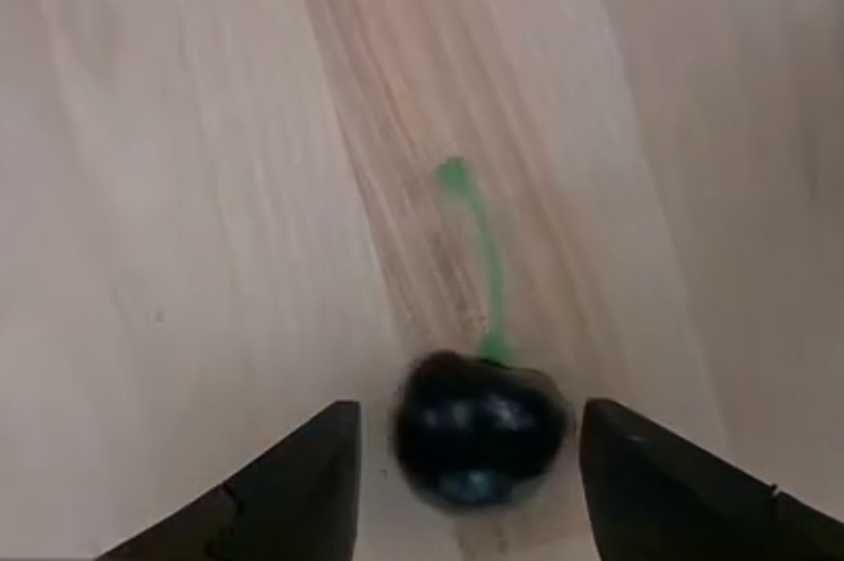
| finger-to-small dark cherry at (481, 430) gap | 1.0 cm |
